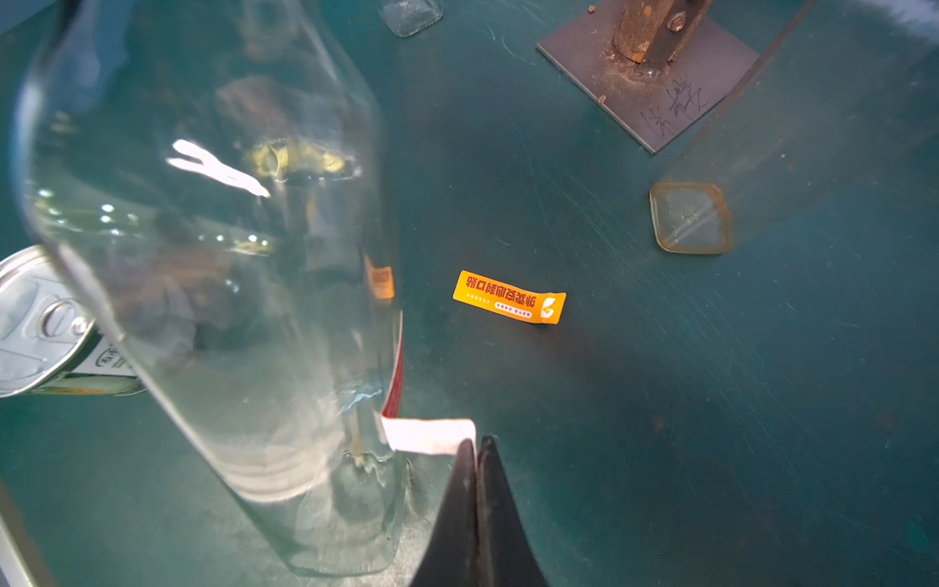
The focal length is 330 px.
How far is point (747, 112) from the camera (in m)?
0.170
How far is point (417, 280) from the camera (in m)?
0.243
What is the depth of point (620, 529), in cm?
19.2
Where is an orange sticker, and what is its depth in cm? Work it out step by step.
Location: (536, 308)
Endpoints: (455, 287), (560, 311)
Size in pixels = sqrt((560 - 455)^2 + (311 - 287)^2) = 108 px
Physical size: about 7.5 cm
Depth = focal length * physical size / size in pixels = 330 * 7.5 / 108 = 22.9 cm
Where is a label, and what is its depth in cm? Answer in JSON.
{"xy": [105, 361], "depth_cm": 18.7}
